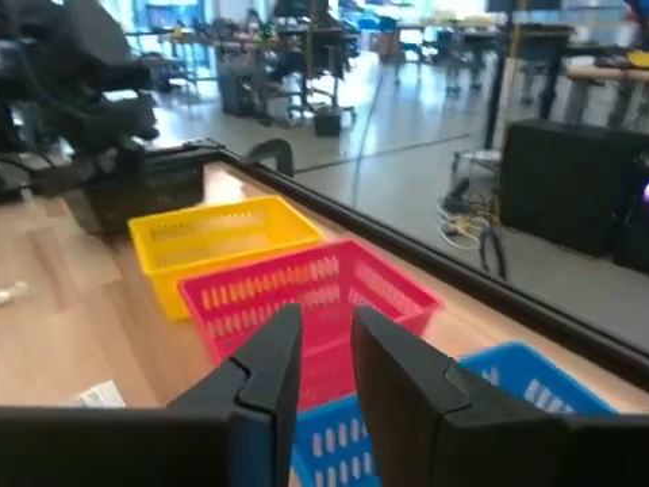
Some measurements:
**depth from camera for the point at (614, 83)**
93.1 in

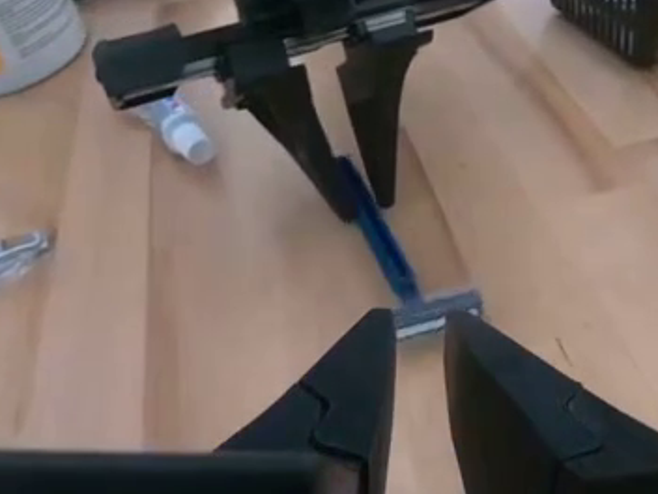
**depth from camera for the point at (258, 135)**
13.2 in

